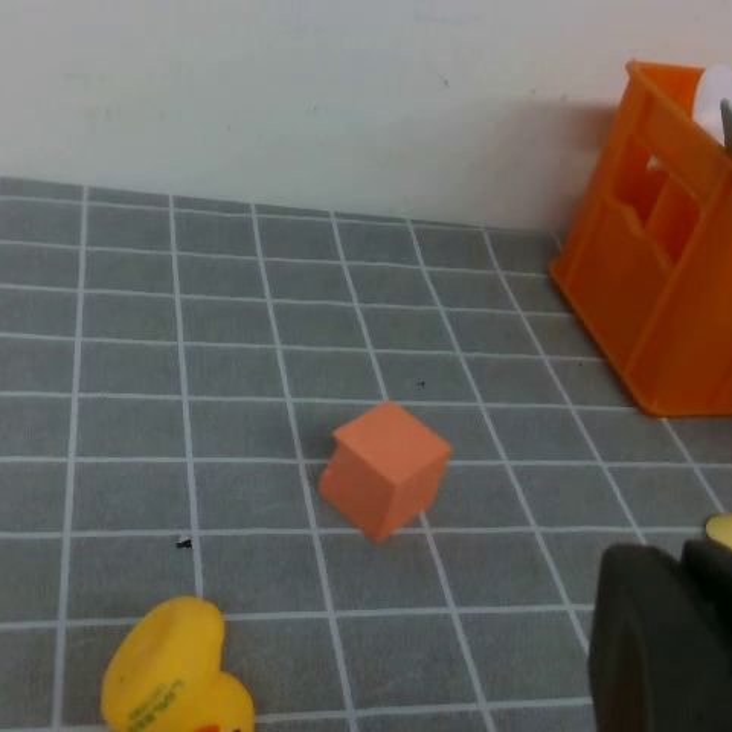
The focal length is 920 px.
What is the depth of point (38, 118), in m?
0.56
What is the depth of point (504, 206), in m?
0.63
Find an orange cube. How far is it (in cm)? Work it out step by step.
Position in the image: (388, 464)
Edges: (343, 513), (421, 423)
Size in pixels = √((421 - 343)² + (513 - 423)²) = 119 px
True size ≈ 5.3 cm
Depth = focal length × true size / size in pixels = 920 × 5.3 / 119 = 41.0 cm
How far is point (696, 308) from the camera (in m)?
0.46
